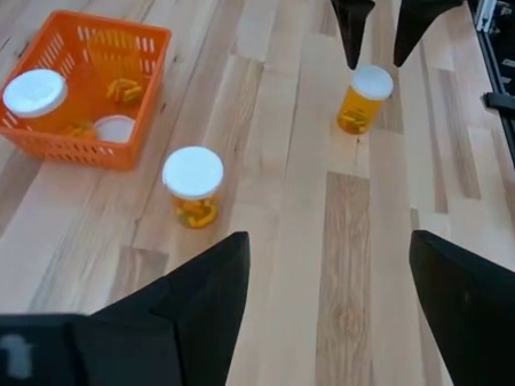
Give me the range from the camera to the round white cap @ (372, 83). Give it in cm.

37.7 cm or so.

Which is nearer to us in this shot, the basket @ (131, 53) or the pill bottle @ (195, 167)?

Pretty sure it's the pill bottle.

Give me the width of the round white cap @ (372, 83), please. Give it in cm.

I'd put it at 4.4 cm.

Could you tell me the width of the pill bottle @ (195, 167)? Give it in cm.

Maybe 3.7 cm.

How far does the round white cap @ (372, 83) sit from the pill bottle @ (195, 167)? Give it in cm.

20.1 cm or so.

